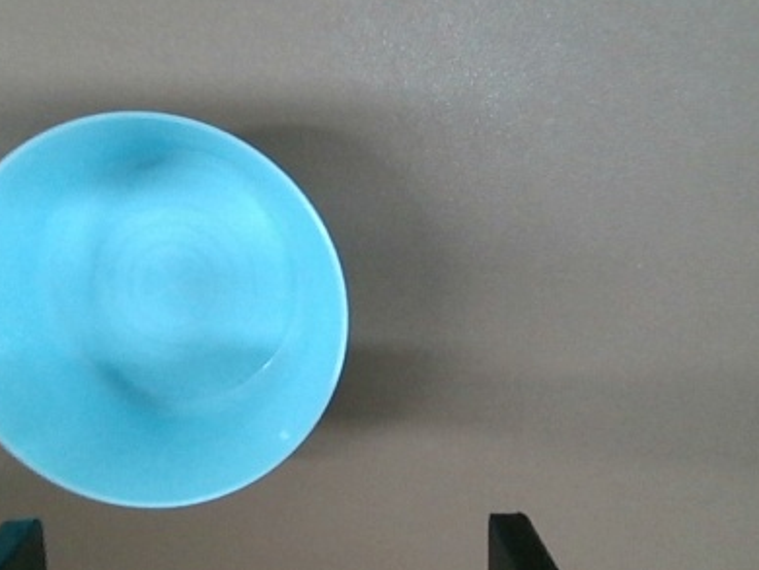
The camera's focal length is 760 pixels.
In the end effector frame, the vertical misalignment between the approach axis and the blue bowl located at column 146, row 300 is 34 mm up.
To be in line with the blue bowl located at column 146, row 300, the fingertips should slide 48 mm left.
